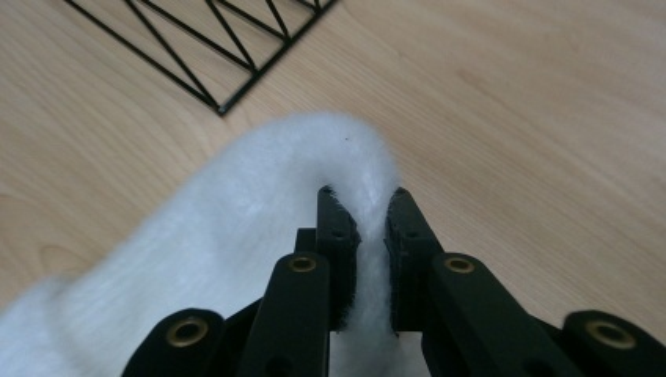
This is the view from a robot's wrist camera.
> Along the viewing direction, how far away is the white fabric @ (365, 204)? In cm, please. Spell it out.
ten centimetres
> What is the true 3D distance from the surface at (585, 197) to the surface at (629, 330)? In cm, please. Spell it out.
fifteen centimetres
